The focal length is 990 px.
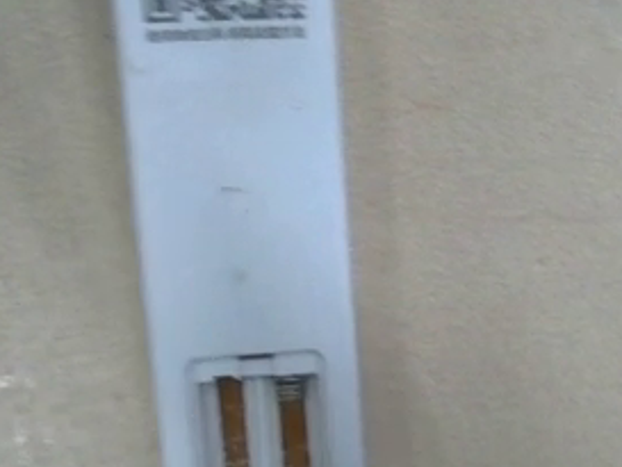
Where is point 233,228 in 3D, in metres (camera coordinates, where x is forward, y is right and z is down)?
(0.169, -0.012, 0.000)

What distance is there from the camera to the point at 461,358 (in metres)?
0.195

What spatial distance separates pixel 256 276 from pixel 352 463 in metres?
0.038

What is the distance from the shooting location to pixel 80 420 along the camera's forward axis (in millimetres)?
195

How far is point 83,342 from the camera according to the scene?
19.3cm

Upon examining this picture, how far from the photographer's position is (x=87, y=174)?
7.45 inches

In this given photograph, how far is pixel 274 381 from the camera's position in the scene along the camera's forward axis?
0.572 feet

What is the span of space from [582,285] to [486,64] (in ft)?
0.155

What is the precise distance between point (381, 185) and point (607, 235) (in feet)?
0.151

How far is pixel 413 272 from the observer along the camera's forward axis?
19.2cm

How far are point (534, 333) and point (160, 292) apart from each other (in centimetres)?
7.4

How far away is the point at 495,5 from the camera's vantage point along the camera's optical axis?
186 mm

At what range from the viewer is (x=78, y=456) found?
0.196 m

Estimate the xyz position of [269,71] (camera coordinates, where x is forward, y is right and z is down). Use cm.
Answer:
(16.7, -0.6, -2.6)

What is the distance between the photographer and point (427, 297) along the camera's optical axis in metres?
0.193

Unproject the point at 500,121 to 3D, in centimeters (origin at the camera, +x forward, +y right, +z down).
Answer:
(18.9, 3.7, -2.1)
